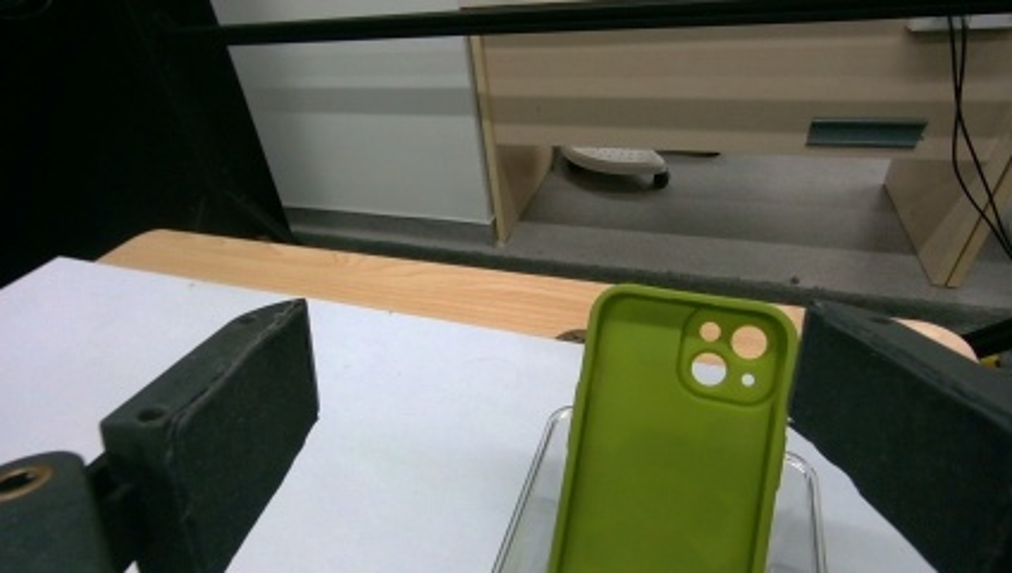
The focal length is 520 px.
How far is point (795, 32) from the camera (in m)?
1.060
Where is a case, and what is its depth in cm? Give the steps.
Pixel: (676, 466)
Edges: (571, 424), (783, 456)
Size in the image = sqrt((783 - 571)^2 + (456 - 424)^2) = 214 px
Actual size ≈ 7.7 cm
Depth = focal length * actual size / size in the image = 520 * 7.7 / 214 = 18.7 cm
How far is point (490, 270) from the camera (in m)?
0.469
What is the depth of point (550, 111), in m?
1.350
